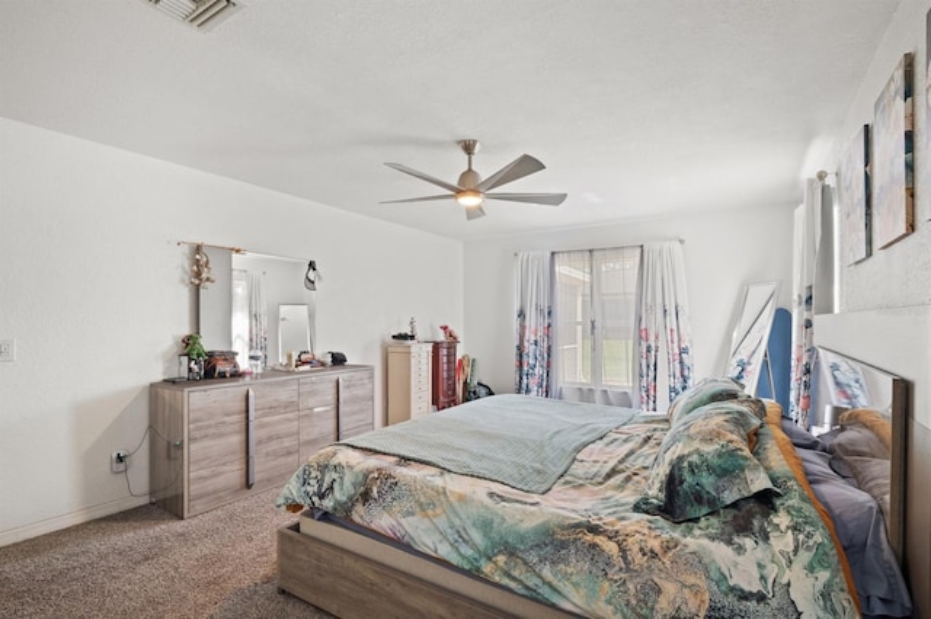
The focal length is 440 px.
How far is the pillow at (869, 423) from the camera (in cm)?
160.0
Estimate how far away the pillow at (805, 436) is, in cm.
210.7
